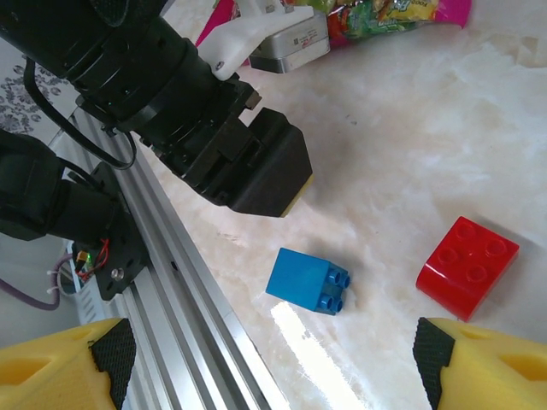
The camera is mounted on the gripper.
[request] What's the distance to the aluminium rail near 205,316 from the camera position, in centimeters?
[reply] ~28.8 cm
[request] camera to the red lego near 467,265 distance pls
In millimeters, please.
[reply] ~176 mm
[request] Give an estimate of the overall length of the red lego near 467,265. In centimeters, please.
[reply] ~4.8 cm
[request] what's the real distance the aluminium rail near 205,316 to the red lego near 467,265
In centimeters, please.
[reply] ~20.6 cm
